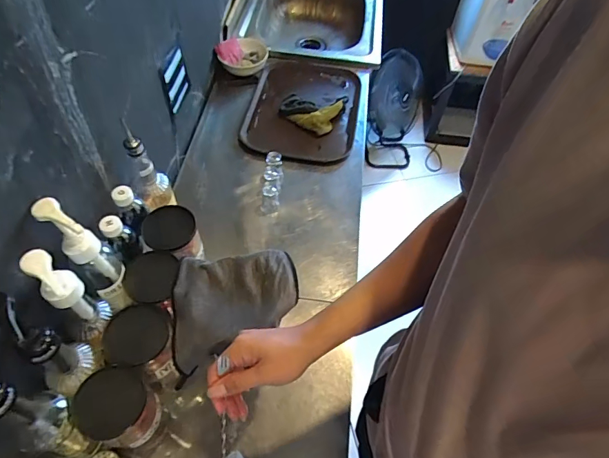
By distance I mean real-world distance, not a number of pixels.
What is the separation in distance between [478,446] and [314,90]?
107.4cm

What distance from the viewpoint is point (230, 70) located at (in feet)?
3.811

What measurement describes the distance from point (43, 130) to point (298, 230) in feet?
1.750

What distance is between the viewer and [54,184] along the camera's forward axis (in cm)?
56.0

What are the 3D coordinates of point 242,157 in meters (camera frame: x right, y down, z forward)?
(-0.155, -0.177, 1.023)

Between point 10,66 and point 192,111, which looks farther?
point 192,111

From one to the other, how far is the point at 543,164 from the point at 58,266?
21.76 inches

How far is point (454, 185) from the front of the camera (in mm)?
2046

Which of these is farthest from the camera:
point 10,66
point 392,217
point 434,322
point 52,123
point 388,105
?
point 392,217

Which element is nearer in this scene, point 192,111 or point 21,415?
point 21,415

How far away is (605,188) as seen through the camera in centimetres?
21.7

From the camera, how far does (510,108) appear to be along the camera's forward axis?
0.286m

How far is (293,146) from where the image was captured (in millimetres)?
1046

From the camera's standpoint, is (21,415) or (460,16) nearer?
(21,415)

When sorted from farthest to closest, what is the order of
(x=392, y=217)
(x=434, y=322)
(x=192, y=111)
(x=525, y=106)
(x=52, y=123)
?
(x=392, y=217)
(x=192, y=111)
(x=52, y=123)
(x=434, y=322)
(x=525, y=106)

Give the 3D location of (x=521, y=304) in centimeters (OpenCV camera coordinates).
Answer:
(13.2, 4.6, 25.2)

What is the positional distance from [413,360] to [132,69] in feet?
2.324

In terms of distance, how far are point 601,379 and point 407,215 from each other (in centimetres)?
187.7

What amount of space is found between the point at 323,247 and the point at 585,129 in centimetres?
69.3

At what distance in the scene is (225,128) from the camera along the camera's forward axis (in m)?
1.123

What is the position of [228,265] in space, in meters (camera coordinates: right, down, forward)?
(-0.115, 0.055, 0.622)

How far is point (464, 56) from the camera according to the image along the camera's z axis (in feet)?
5.930

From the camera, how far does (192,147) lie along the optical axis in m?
1.048
